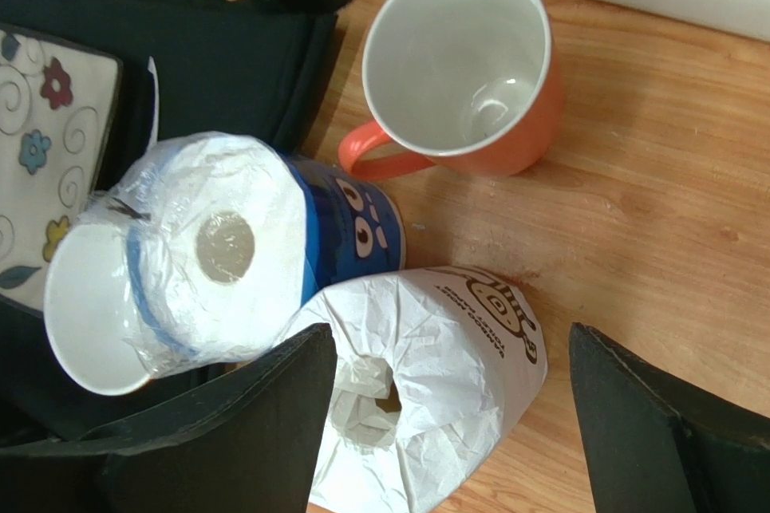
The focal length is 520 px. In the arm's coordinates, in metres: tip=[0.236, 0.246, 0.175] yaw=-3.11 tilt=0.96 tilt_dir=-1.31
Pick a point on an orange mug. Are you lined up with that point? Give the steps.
Orange mug: pixel (463, 88)
Where the gripper would land if lowered straight down: (520, 321)
Error right in the picture ≈ -0.037 m
Error up in the picture ≈ 0.130 m
Picture right, in the arm's axes = (cos(yaw), sin(yaw)) = (cos(-3.11), sin(-3.11)) = (-1.000, -0.032)
Picture up, in the arm's axes = (-sin(yaw), cos(yaw)) = (0.032, -1.000)
Move = error right * picture right + error up * picture up = -0.037 * (-1.000, -0.032) + 0.130 * (0.032, -1.000) = (0.041, -0.129) m
New position = tip + move = (0.236, 0.246) + (0.041, -0.129) = (0.277, 0.117) m
Distance to move = sqrt(0.041^2 + (-0.129)^2) = 0.135 m
Lined up (within 0.02 m)? 0.135 >= 0.02, so no
